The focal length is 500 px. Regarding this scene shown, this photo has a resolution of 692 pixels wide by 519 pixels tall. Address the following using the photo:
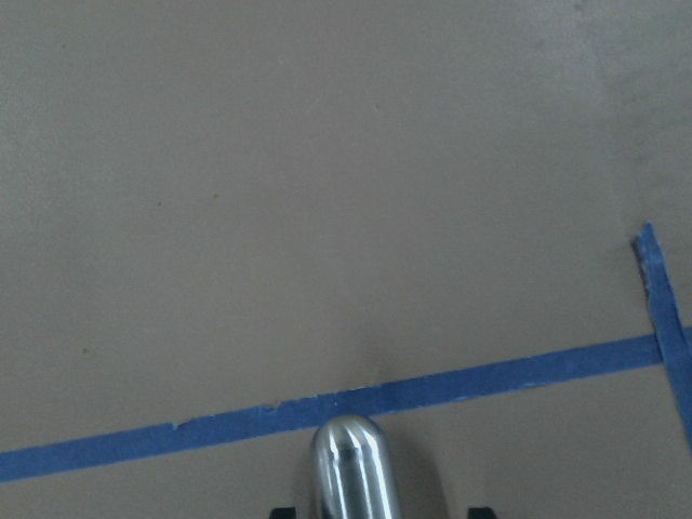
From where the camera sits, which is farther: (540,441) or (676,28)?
(676,28)

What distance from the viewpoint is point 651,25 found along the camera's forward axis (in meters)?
0.188

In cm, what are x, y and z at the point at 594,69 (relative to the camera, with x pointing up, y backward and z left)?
(7.2, -18.6, -9.2)

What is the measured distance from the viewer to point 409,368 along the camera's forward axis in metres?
0.169

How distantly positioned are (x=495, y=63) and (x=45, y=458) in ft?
0.701

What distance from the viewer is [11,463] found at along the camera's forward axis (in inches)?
6.74

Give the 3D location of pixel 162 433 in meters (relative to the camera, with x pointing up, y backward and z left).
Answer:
(-0.058, -0.170, 0.062)

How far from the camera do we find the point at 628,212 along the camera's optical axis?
0.573 ft

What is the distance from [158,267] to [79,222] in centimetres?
3.6

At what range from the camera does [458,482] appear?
0.160 metres

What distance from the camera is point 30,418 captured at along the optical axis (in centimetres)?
17.4

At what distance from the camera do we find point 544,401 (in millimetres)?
164

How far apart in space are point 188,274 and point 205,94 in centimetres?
7.1

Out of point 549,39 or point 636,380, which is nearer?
point 636,380

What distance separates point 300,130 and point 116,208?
2.93 inches

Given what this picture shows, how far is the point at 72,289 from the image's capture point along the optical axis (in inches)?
7.17

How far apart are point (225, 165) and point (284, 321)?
2.47 inches

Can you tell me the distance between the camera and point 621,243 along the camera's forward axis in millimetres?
173

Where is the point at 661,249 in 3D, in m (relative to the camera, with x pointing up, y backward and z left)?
(0.005, -0.171, -0.107)

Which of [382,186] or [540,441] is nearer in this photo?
[540,441]

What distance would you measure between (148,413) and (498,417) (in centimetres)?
11.7
